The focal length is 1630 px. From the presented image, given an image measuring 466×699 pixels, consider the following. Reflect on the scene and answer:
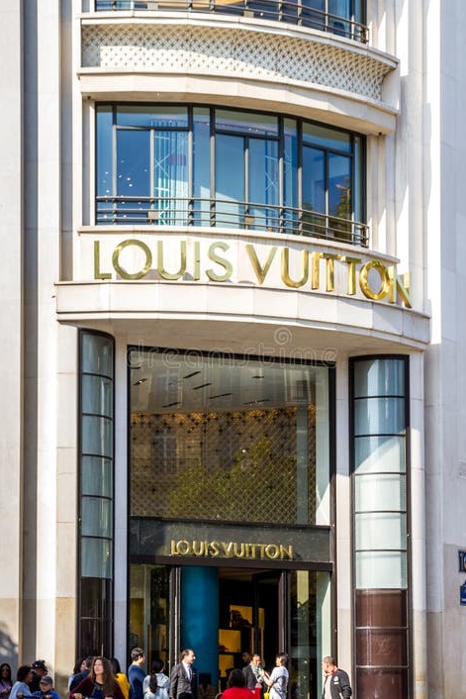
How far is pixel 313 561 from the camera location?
93.9ft

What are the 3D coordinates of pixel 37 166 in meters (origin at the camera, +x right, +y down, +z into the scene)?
(-3.17, -2.96, 26.35)

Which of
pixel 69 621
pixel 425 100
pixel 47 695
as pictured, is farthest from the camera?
pixel 425 100

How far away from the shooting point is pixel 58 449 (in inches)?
1004

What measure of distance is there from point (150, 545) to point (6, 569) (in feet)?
9.87

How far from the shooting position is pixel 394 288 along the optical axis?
28.3 metres

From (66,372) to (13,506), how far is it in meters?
2.29

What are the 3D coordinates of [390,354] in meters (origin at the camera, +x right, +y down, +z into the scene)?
(2.79, 0.10, 28.87)

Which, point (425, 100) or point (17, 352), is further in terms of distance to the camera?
point (425, 100)

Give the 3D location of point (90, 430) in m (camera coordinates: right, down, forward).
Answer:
(-2.28, 1.29, 26.01)

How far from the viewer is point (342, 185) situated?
29024 mm

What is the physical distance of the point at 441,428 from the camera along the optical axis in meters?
29.4

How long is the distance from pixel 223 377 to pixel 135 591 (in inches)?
162

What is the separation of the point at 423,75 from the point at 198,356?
6995 millimetres

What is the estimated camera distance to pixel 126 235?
2644 cm

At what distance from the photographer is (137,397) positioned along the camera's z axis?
89.5 feet

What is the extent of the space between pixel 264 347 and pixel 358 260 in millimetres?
2212

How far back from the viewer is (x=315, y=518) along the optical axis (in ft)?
94.6

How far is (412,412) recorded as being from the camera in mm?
28760

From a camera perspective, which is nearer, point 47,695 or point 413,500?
point 47,695

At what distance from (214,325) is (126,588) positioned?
14.8 feet

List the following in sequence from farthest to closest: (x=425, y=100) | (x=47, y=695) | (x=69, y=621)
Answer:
(x=425, y=100) → (x=69, y=621) → (x=47, y=695)
